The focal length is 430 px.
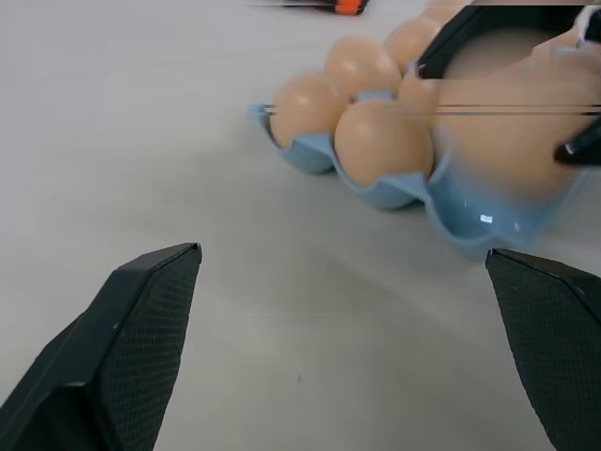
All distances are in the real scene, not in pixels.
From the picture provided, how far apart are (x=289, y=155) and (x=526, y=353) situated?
0.157 meters

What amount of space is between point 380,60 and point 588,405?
193mm

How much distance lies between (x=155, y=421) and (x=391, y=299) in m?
0.099

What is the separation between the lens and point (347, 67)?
21.9 cm

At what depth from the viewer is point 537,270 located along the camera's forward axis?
0.080 meters

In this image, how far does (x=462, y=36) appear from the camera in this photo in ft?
0.515

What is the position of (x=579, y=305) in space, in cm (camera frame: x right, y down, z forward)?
(4.6, 1.3, 6.7)

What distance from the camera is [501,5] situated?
153 millimetres

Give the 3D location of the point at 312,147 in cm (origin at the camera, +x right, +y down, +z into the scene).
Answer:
(0.6, -3.8, 20.6)

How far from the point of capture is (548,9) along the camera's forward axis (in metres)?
0.153

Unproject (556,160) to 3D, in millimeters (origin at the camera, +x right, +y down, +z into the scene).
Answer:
(76, -19, 123)

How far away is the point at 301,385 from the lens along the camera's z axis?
0.390 feet

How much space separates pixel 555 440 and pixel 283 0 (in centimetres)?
49.9

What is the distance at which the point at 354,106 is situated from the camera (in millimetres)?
198

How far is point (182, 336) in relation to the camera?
0.090m

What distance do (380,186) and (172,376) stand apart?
0.404 ft

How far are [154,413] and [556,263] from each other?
3.21 inches

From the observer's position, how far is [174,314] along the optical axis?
0.084m
